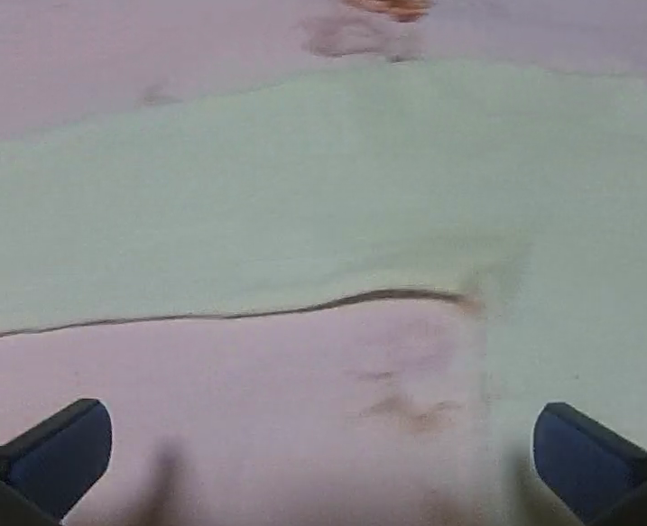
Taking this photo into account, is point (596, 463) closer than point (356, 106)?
Yes

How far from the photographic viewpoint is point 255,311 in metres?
0.25

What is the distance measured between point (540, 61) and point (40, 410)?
0.33 meters

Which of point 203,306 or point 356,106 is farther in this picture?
point 356,106

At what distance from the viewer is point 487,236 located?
0.920 ft

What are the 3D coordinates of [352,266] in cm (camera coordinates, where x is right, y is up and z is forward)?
(1.1, -0.1, 26.5)

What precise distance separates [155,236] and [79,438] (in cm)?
14.9

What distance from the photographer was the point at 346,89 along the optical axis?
13.53 inches

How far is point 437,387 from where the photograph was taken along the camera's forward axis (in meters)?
0.23

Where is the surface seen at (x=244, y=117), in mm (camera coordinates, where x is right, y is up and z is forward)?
(-39, 71, 323)

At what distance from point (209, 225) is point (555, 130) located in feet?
0.62

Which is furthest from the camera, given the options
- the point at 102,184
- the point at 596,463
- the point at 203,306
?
the point at 102,184

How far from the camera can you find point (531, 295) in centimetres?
26.1

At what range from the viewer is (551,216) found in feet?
0.95

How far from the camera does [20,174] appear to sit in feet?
0.94

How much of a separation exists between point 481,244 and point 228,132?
0.428 ft

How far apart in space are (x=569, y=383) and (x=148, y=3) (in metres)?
0.34

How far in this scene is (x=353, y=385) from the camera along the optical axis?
9.10 inches

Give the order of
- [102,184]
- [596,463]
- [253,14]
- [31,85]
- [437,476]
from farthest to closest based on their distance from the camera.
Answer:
[253,14] > [31,85] > [102,184] > [437,476] > [596,463]

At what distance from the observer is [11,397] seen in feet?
0.71

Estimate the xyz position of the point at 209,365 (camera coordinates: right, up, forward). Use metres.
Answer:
(-0.040, -0.036, 0.233)

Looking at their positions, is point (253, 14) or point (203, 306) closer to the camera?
point (203, 306)

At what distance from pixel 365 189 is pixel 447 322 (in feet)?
0.25
